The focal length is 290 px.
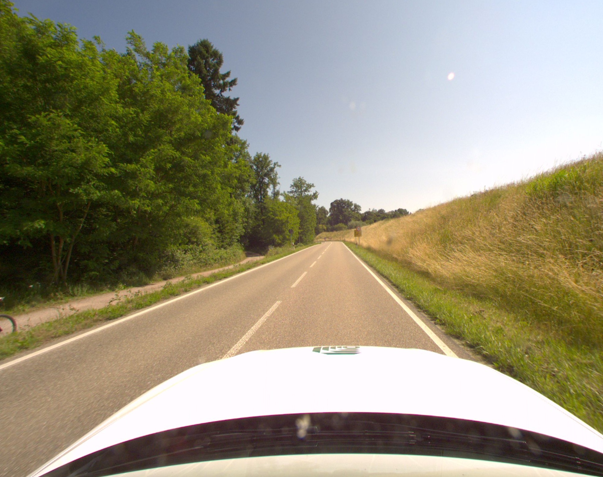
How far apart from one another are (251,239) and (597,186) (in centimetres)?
6629

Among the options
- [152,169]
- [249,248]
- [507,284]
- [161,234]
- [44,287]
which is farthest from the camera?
[249,248]

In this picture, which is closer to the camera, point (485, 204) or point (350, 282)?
point (350, 282)

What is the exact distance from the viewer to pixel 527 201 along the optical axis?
37.1 ft

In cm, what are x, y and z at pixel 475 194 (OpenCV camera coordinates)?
(1285, -323, 2008)

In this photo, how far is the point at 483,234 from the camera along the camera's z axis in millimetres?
10257

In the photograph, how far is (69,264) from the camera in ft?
54.9

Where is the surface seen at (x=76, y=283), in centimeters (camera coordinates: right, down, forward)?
(-947, 191, 1354)

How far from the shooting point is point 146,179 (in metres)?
12.2

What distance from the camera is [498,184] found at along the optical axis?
17.1 meters

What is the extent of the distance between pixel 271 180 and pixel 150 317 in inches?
2530

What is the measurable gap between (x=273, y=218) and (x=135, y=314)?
139ft

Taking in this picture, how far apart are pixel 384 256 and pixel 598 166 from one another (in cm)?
1274

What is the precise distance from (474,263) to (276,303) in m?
6.00

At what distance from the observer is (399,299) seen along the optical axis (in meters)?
6.77

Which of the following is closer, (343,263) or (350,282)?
(350,282)

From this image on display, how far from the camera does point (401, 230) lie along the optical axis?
27.0 metres

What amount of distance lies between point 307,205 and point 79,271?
170 feet

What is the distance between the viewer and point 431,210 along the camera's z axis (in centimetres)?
2772

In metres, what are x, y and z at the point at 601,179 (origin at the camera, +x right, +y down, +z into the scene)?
(9.66, -1.87, 8.31)

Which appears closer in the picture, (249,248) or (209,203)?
(209,203)

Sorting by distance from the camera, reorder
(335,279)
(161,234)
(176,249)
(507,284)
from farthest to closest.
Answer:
(176,249), (161,234), (335,279), (507,284)

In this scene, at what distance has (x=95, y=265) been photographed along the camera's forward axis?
14549mm
